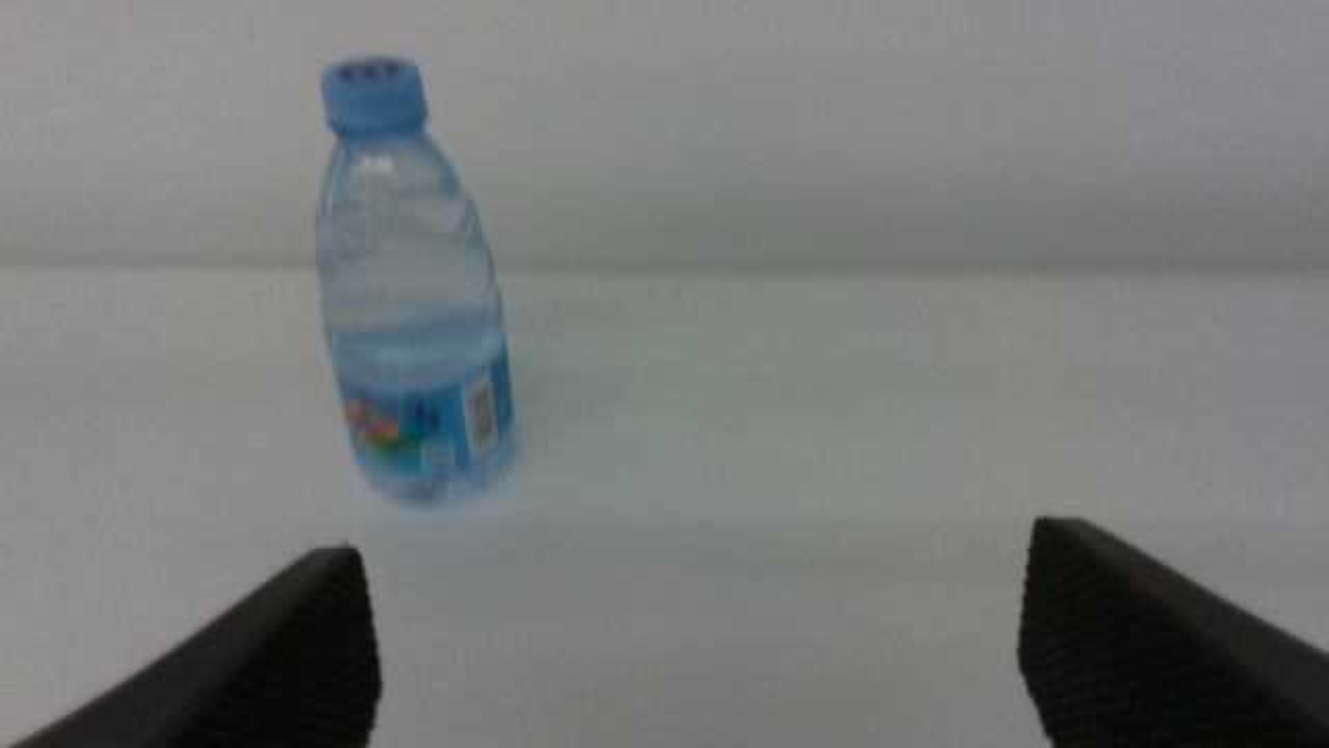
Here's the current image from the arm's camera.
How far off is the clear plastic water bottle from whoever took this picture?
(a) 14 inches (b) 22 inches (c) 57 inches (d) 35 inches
(a)
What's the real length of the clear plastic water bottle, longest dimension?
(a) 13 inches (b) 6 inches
(b)
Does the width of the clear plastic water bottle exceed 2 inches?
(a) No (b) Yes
(b)
